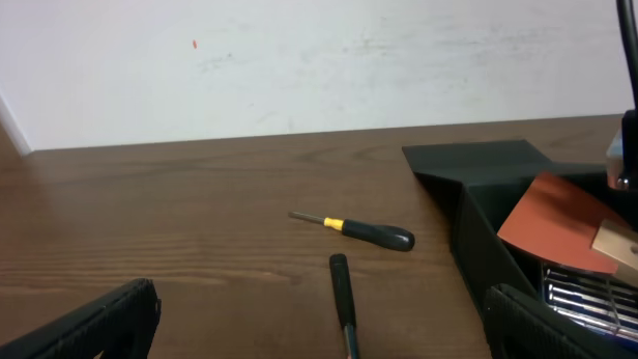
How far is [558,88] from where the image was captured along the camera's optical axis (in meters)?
0.58

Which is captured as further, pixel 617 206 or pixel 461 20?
pixel 461 20

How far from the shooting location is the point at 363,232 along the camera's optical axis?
35.8 centimetres

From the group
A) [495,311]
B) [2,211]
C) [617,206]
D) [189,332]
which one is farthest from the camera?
[2,211]

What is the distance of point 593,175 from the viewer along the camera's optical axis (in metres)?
0.30

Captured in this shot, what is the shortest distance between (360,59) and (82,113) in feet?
1.65

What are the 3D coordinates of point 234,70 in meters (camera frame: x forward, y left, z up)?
(0.564, 0.141, 0.183)

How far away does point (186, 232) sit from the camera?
39.4cm

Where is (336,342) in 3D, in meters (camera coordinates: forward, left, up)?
(0.263, -0.013, -0.128)

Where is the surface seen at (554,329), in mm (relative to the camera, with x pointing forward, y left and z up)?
(67, -48, -30)

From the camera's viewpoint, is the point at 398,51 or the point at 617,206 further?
the point at 398,51

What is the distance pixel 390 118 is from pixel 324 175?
20.4 centimetres

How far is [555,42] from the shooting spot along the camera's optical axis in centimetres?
54.1

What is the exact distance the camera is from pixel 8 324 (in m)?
0.30

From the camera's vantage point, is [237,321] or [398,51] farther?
[398,51]

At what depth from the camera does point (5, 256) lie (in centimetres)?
38.0

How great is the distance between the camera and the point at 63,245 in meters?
0.39

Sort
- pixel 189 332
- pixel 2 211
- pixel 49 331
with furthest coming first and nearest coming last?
pixel 2 211
pixel 189 332
pixel 49 331

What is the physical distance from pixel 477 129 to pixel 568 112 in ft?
0.59

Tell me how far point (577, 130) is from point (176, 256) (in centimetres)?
64.0

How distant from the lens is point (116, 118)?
608mm

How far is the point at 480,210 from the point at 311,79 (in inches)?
15.22

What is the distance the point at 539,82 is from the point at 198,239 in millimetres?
602
